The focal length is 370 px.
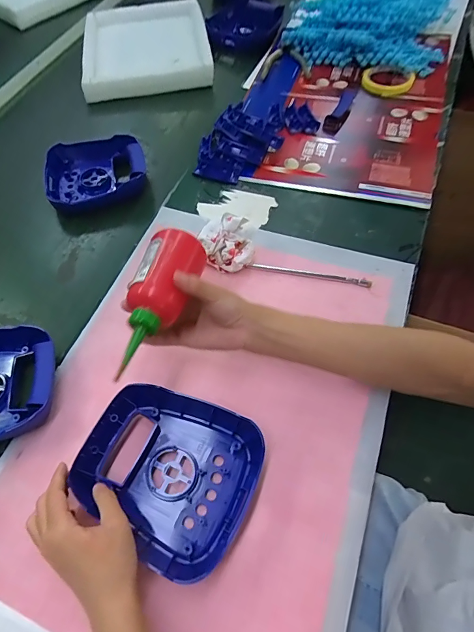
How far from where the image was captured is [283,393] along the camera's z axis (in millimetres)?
462

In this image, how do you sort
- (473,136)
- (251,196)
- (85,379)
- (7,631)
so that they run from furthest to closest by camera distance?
1. (473,136)
2. (251,196)
3. (85,379)
4. (7,631)

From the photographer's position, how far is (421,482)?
1200 millimetres

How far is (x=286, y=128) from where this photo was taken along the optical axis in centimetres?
75.1

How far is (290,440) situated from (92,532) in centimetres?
23.8

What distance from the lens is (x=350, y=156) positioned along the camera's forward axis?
71.2 cm

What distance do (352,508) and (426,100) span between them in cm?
78.2

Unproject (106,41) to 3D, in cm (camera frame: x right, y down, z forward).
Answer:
(-35.5, -71.9, 99.7)

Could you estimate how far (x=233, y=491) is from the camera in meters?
0.386

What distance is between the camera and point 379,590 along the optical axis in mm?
469

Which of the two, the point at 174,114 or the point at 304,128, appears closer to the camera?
the point at 304,128

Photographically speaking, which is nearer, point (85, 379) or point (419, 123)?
point (85, 379)

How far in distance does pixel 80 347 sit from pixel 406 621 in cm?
50.5

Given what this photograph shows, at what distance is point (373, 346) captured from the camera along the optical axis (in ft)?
1.376

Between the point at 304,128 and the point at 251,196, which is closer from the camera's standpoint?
the point at 251,196

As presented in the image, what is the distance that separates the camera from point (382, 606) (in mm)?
447

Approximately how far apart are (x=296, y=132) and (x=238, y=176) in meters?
0.159

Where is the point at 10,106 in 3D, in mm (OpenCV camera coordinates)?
(-525, -477, 819)

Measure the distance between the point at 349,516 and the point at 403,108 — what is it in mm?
752

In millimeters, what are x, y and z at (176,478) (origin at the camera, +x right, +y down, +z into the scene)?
(-68, 178, 381)

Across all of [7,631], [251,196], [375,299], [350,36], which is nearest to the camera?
[7,631]

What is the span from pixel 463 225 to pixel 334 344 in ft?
3.440

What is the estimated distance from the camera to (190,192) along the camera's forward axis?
2.188ft
